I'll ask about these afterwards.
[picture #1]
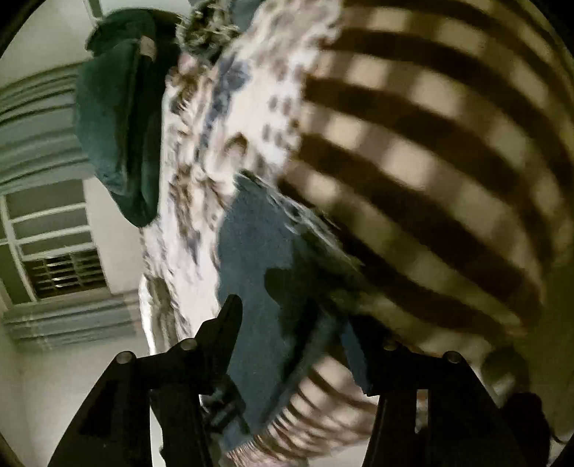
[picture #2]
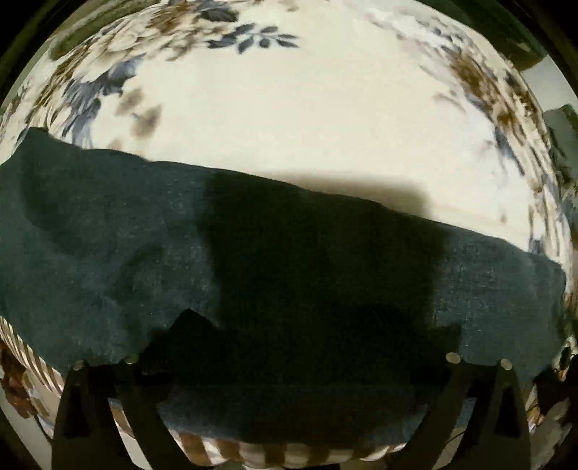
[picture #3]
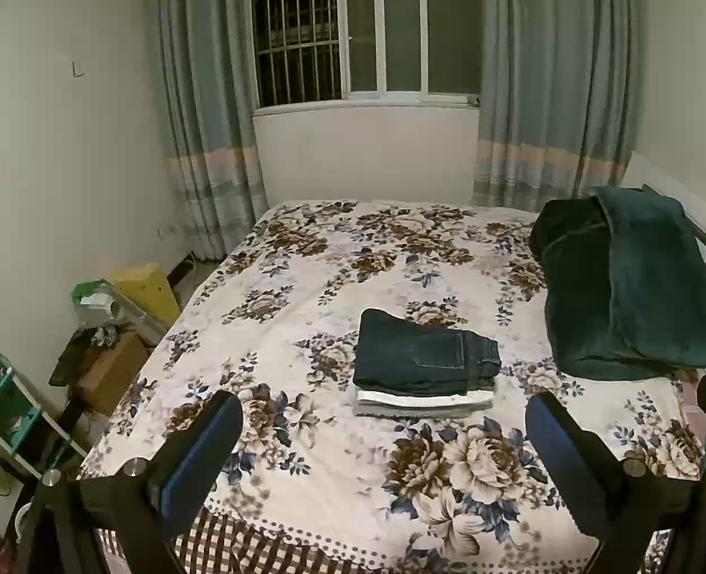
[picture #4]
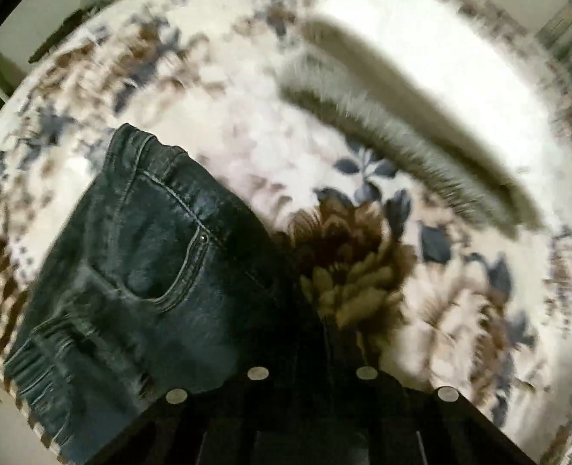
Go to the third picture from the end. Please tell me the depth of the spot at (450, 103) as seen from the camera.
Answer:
11.2 cm, roughly.
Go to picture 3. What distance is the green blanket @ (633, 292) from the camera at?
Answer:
Close to 73.7 cm.
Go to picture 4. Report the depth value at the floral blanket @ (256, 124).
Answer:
The depth is 27.9 cm.
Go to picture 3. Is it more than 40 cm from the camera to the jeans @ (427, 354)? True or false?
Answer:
true
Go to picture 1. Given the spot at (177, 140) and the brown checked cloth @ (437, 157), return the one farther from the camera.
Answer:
The spot at (177, 140) sits farther back.
